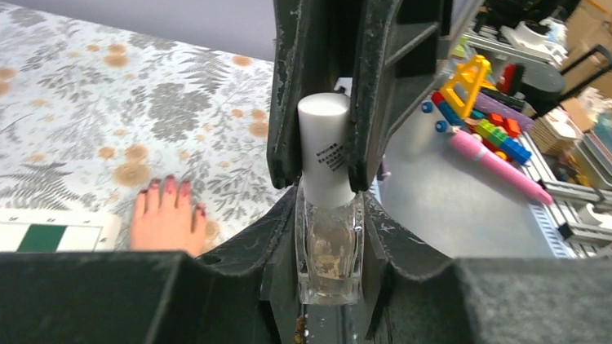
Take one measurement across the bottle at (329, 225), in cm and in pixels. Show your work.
Actual span ≈ 6.6 cm
Edge pixels: (329, 93), (329, 304)
Apparent span = 304 - 93 = 211 px
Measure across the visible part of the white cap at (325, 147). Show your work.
Actual span ≈ 3.4 cm
Edge pixels: (323, 93), (329, 207)
Apparent span = √((329 - 323)² + (207 - 93)²) = 114 px
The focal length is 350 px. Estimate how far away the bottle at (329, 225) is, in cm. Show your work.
Distance = focal length × actual span / apparent span = 350 × 6.6 / 211 = 10.9 cm
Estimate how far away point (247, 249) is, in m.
0.08
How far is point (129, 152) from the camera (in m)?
0.52
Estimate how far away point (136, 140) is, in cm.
54.2
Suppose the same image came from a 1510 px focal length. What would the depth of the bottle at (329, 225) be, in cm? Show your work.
Distance = focal length × actual span / apparent span = 1510 × 6.6 / 211 = 47.2 cm
